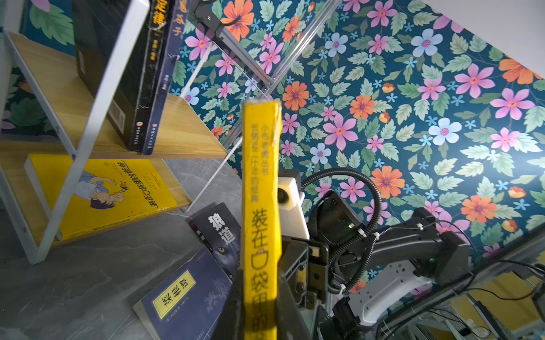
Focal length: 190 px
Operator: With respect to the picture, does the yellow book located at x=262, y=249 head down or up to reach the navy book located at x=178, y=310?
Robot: Down
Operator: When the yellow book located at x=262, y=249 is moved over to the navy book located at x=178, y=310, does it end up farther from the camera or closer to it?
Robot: Farther
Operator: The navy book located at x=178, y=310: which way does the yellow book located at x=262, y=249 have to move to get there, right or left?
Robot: Left
